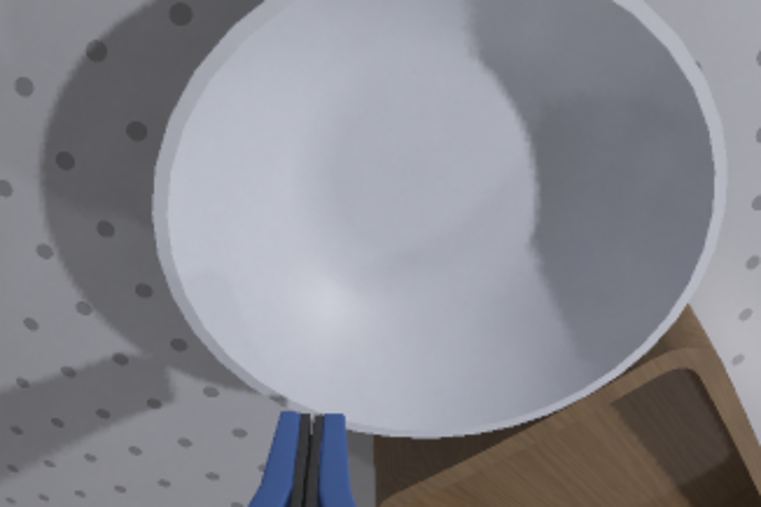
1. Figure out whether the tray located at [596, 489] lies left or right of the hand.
Right.
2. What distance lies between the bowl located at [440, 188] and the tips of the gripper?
Roughly 65 mm.
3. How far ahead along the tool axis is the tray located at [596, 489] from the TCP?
Roughly 44 mm.
